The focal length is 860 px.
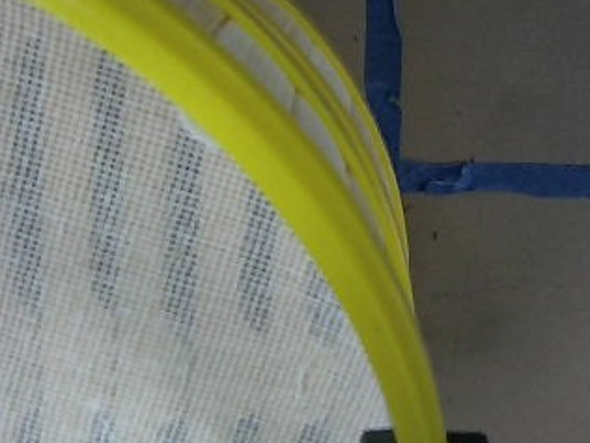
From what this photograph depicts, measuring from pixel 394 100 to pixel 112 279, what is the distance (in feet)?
0.35

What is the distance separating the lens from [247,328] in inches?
6.40

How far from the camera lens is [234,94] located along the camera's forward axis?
0.375 ft

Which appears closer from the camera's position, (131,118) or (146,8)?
(146,8)

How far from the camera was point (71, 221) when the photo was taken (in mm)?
158

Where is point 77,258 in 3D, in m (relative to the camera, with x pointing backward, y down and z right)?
(-0.161, 0.007, -0.039)

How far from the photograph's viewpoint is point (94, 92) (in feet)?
0.49

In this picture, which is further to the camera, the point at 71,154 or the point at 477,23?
the point at 477,23

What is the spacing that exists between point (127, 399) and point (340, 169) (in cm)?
7.0

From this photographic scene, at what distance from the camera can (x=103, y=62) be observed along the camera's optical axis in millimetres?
146

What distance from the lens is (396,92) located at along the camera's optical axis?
236 mm

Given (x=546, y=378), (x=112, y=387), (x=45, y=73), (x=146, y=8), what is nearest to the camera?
(x=146, y=8)

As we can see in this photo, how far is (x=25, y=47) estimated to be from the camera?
0.478 ft

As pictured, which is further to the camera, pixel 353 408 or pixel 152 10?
pixel 353 408

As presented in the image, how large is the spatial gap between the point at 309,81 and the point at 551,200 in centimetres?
11.9

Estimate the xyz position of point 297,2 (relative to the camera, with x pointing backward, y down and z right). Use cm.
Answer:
(-22.9, -5.9, 0.1)

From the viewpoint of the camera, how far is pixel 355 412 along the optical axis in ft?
0.54

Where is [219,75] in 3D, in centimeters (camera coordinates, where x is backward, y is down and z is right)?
(-11.4, -1.9, -1.0)

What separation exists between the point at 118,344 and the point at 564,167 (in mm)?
137

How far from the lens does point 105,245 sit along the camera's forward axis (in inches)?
6.29

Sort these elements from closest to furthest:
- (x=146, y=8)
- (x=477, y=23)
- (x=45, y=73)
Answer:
(x=146, y=8) < (x=45, y=73) < (x=477, y=23)

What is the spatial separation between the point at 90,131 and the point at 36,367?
0.158ft

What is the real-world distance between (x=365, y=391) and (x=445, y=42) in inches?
4.28
